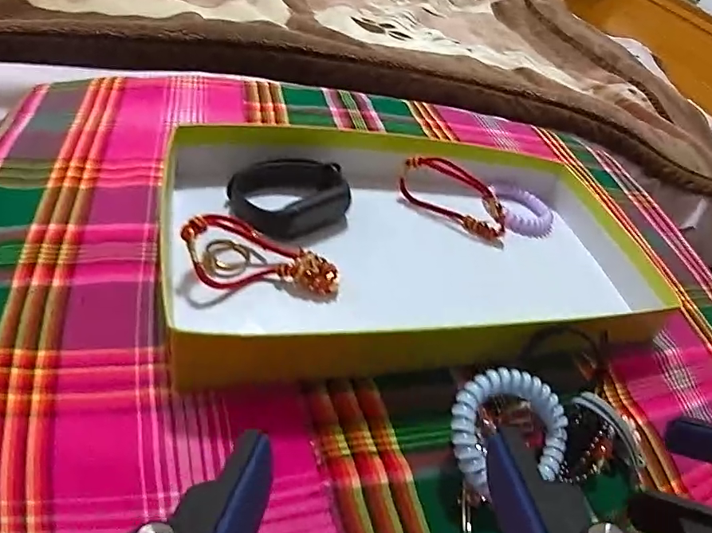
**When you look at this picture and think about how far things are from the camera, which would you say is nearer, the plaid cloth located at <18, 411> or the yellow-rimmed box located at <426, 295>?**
the plaid cloth

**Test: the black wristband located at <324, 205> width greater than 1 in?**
yes

